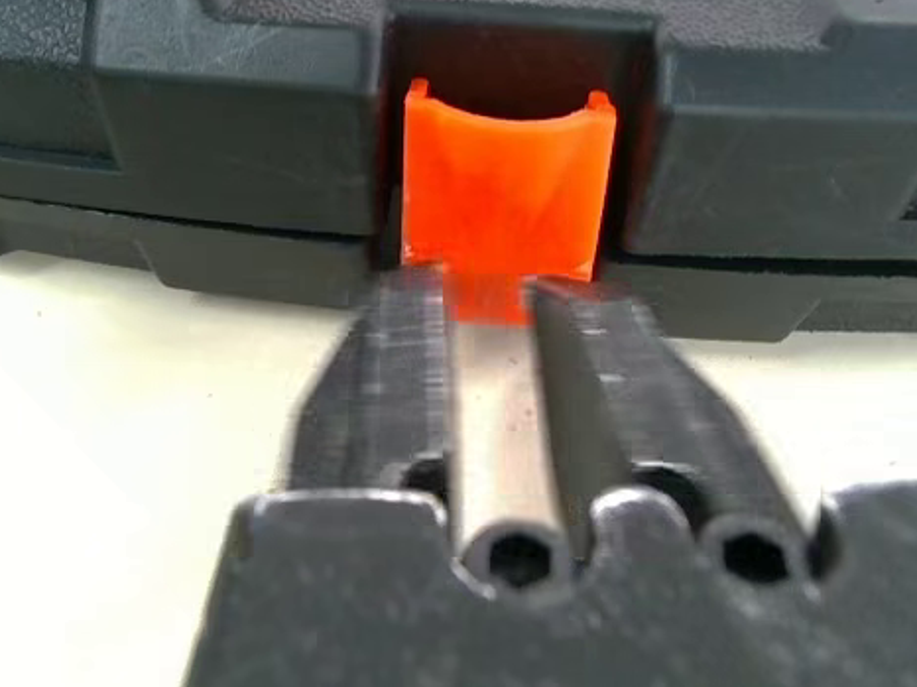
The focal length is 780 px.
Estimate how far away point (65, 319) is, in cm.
14.2
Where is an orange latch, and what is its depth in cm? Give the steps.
Location: (502, 193)
Edges: (404, 198), (602, 209)
Size in pixels = sqrt((602 - 404)**2 + (209 - 198)**2) = 198 px
Actual size ~ 2.6 cm
Depth = focal length * actual size / size in pixels = 780 * 2.6 / 198 = 10.2 cm
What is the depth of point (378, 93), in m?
0.097
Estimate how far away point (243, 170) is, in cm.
10.7
